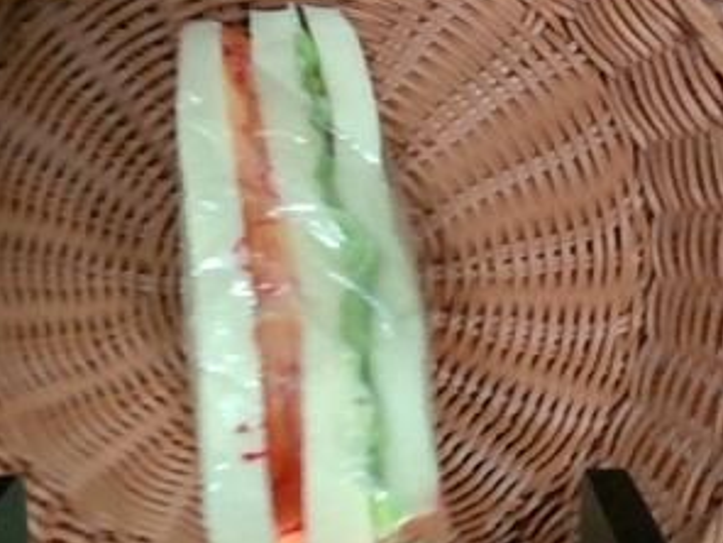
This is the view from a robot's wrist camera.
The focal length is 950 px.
depth from camera for the sandwich at x=304, y=309
No need to be exact.
203 mm
So how far away from us is the basket at x=663, y=187 in this picture? No need to be exact.
264 mm
Depth of point x=648, y=77 from the viewer? No need to be exact.
246 mm
